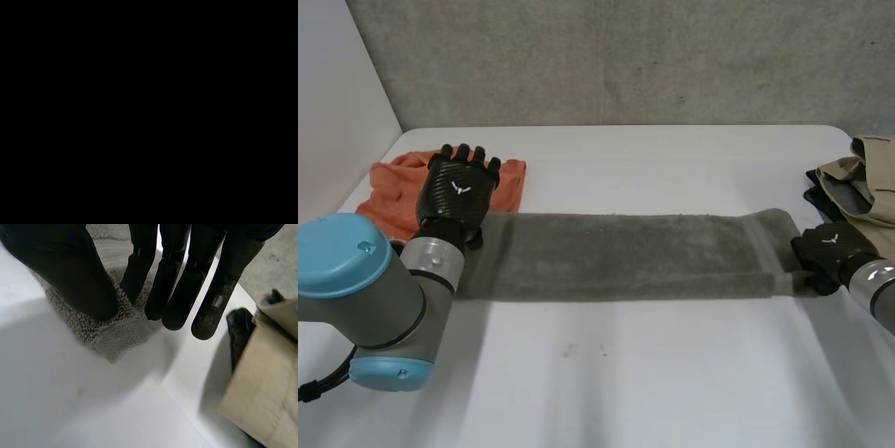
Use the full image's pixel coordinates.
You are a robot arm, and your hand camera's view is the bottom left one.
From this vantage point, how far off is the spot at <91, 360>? 0.12 m
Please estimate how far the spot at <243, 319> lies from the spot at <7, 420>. 0.30 m
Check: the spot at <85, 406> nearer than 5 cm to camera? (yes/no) no
